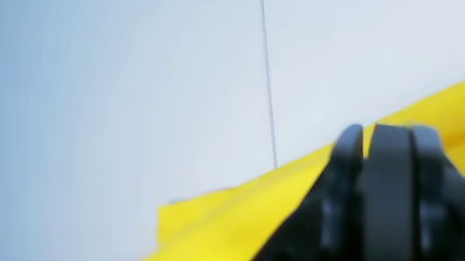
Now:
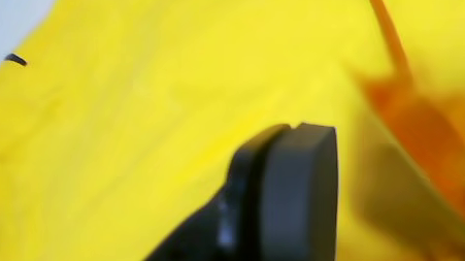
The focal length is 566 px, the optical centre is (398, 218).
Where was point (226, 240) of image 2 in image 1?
on the gripper
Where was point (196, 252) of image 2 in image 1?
on the gripper
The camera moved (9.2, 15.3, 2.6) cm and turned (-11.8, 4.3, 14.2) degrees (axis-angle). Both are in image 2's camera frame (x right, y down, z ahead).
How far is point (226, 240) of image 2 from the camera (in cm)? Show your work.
In image 1: it moves with the camera, so can't triangulate
Depth ≈ 8.4 cm
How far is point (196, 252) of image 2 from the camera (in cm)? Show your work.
In image 1: it moves with the camera, so can't triangulate
Depth ≈ 8.3 cm
